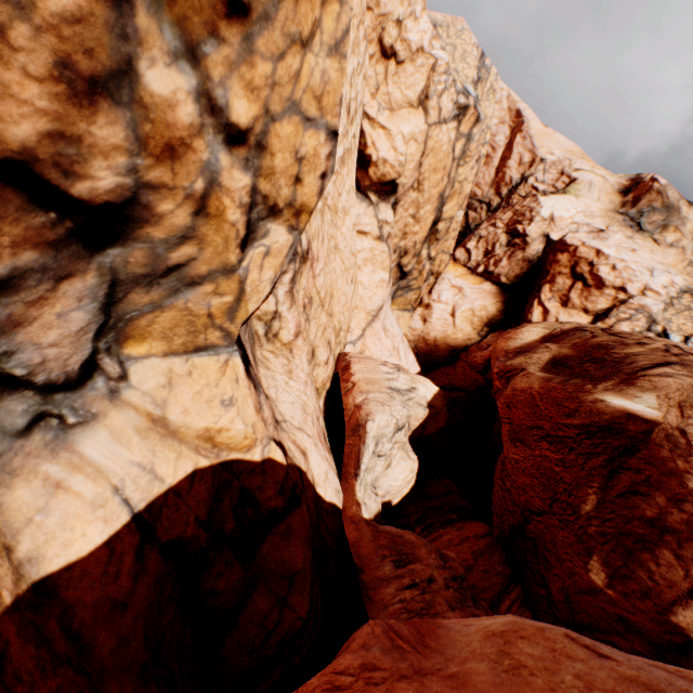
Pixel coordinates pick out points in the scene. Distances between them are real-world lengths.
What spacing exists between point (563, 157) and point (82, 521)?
1956 inches

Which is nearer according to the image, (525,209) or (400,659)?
(400,659)

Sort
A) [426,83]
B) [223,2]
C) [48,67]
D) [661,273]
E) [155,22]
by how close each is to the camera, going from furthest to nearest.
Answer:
[661,273]
[426,83]
[223,2]
[155,22]
[48,67]

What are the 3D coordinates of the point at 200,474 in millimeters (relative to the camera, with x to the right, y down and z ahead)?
(-3435, 3026, 8172)

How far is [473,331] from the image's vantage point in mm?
34688

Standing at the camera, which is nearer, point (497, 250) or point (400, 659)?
point (400, 659)

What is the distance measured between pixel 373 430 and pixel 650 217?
1568 inches

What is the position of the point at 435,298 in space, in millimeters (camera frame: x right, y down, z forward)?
(8895, -4798, 34500)

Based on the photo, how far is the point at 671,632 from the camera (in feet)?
32.6

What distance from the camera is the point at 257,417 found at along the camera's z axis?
30.9ft

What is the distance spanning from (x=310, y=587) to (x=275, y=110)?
11.3 meters

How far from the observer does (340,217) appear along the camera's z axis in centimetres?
1738

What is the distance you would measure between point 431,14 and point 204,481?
30.5m

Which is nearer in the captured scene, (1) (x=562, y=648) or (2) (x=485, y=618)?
(1) (x=562, y=648)

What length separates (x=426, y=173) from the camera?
23984 millimetres

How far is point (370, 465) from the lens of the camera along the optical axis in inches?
599

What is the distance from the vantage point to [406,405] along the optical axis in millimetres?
17141

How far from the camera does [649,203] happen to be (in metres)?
35.4

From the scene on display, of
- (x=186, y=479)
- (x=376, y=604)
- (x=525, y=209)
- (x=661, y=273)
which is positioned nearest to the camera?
(x=186, y=479)

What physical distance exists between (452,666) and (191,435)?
663 centimetres

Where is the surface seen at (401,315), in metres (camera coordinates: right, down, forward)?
(5.41, -3.06, 34.31)

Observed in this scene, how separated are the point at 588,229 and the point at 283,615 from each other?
4009 cm

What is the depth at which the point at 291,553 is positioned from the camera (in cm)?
946
